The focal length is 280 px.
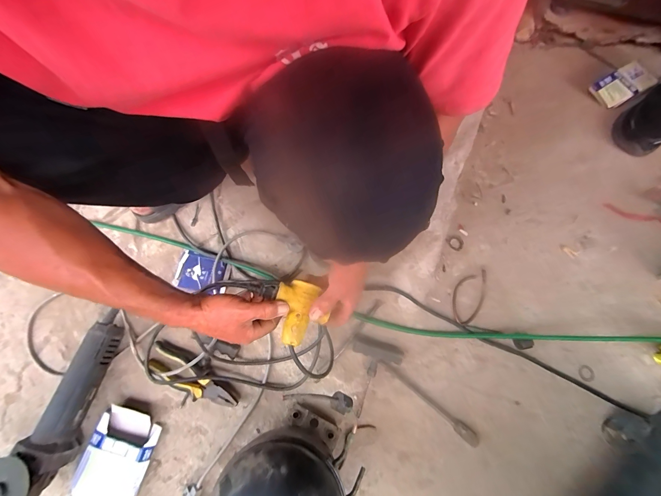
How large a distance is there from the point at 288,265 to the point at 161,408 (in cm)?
35.3

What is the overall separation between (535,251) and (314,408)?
0.569 m

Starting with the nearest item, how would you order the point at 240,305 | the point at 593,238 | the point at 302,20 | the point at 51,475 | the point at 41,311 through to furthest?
1. the point at 302,20
2. the point at 240,305
3. the point at 51,475
4. the point at 41,311
5. the point at 593,238

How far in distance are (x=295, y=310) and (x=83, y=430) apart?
1.530 ft

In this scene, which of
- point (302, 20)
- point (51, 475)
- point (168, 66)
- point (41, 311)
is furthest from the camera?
point (41, 311)

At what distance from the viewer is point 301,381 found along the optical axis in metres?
0.541

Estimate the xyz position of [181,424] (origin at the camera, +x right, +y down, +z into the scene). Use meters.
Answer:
(-0.275, 0.325, 0.524)

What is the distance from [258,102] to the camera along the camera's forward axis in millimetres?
272

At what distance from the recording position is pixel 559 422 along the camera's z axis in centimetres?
52.3

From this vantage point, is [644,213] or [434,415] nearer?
[434,415]

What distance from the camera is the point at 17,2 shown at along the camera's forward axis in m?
0.165

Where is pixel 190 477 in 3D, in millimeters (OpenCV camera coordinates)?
(-246, 404, 500)

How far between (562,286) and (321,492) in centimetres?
60.2

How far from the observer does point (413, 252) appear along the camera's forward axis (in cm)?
58.5

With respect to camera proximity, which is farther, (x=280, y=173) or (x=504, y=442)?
(x=504, y=442)

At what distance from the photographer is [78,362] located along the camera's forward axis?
1.646 feet

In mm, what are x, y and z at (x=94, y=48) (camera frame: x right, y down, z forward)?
(-165, -140, 199)

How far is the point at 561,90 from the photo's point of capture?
2.618 ft

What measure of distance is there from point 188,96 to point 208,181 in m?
0.393

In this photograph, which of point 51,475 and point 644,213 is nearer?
point 51,475

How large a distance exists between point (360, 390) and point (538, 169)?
0.669 m

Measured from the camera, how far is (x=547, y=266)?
61.6cm

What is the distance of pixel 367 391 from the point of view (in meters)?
0.538
